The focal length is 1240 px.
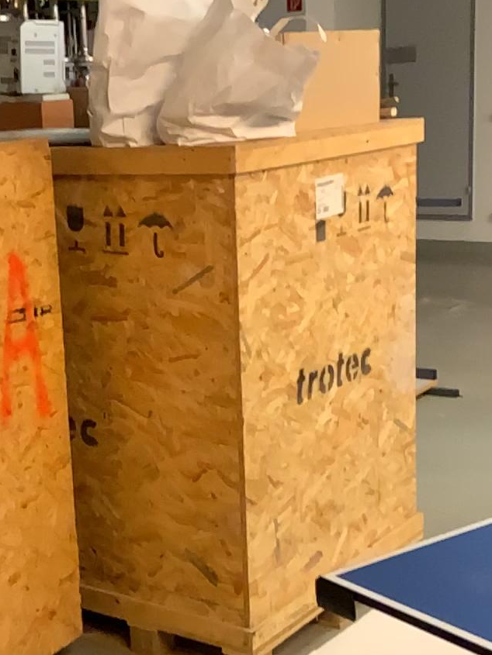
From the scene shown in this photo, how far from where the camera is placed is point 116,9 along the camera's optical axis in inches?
119

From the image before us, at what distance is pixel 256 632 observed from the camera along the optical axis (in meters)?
3.19

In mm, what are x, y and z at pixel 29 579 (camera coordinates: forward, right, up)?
(3079, -544, -638)

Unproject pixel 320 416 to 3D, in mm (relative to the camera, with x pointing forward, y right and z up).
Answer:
(3351, 199, -240)

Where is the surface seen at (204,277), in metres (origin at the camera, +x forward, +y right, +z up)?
(3.00, -0.10, 0.12)

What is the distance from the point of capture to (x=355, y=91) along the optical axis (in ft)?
10.6

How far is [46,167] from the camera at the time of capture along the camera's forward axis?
3.13m

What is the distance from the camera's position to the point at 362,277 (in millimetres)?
3495

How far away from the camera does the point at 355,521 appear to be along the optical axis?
3574 mm

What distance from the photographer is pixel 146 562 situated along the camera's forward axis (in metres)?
3.28

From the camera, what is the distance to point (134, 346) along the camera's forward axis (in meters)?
3.16

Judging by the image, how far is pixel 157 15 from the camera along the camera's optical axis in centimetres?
296
